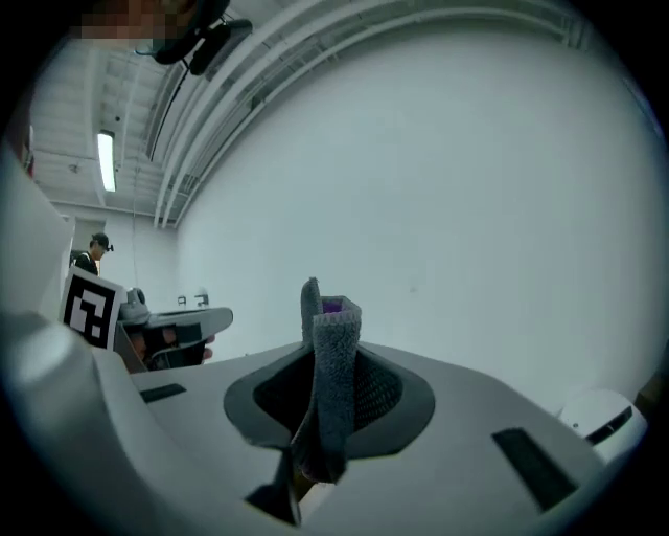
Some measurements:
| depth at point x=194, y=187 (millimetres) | 1569 |
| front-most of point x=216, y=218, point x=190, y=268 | point x=216, y=218 |
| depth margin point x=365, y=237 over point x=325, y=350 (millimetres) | 475 |
